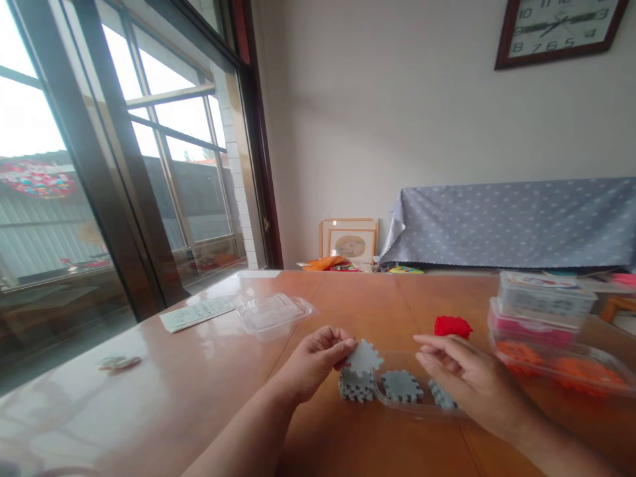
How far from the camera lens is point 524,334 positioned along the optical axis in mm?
406

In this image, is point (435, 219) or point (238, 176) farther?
point (238, 176)

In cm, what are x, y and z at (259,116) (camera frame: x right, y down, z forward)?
(-38.2, -104.8, 143.0)

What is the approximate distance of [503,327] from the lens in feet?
1.396

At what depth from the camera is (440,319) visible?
43.0cm

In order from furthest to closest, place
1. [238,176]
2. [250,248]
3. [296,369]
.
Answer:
[250,248], [238,176], [296,369]

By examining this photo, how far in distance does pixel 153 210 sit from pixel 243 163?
0.916 metres

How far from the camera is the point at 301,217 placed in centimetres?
187.4

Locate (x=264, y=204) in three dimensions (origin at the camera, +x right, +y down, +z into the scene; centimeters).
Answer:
(-40.1, -34.2, 161.7)

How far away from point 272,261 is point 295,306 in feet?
4.171

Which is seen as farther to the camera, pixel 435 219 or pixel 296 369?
pixel 435 219

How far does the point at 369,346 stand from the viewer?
32.2cm

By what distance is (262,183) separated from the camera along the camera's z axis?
1562 millimetres

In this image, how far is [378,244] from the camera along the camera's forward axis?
67.62 inches

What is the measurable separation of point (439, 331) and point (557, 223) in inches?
60.48

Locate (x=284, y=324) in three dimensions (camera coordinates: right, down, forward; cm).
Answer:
(-8.3, 28.7, 51.9)

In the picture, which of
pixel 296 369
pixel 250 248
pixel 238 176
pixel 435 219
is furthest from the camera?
pixel 250 248

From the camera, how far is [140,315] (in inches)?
31.70

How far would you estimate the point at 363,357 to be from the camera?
31.2 centimetres

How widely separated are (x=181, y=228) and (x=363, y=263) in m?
2.387

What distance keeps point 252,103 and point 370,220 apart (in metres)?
1.292

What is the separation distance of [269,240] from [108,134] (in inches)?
43.51
